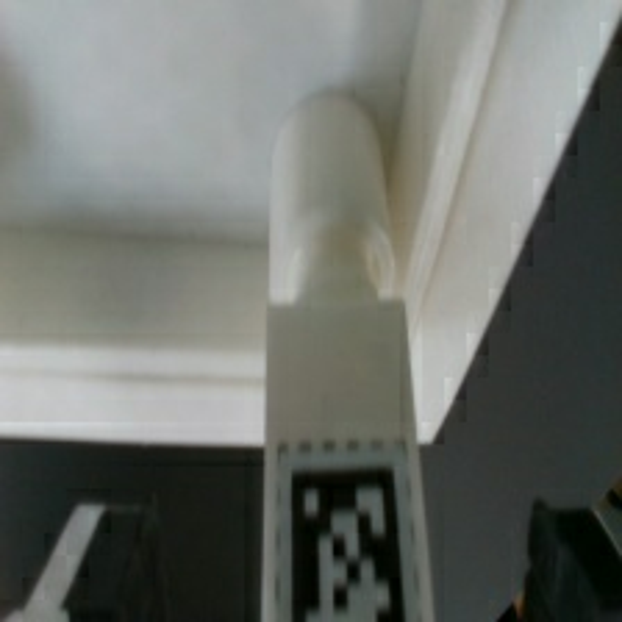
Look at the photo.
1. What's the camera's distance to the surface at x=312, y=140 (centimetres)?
11.5 cm
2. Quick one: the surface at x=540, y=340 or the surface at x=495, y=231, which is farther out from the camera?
the surface at x=540, y=340
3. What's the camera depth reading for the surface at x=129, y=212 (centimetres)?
13.5 cm
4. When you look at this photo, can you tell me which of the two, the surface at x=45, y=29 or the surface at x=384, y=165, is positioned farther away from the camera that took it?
the surface at x=384, y=165
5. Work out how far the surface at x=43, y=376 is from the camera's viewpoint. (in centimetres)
12.9 cm
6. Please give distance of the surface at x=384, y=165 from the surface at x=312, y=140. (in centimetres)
2.8 cm
